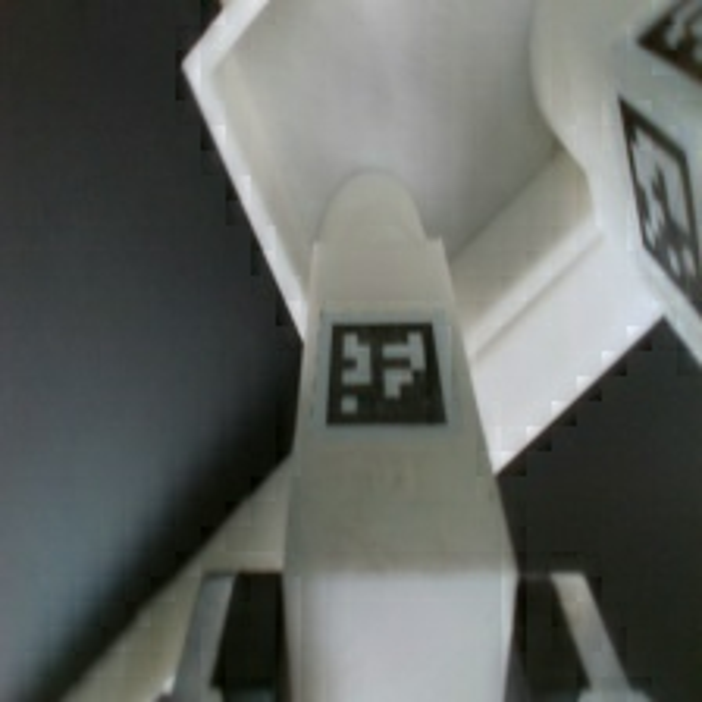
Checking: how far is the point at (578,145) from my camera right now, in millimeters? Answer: approximately 119 mm
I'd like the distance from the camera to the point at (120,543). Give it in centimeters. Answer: approximately 17.2 cm
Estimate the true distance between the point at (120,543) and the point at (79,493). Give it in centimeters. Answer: approximately 1.6 cm
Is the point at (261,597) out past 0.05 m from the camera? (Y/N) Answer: Y
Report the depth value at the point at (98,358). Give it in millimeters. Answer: approximately 153 mm
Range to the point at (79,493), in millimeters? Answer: approximately 166 mm
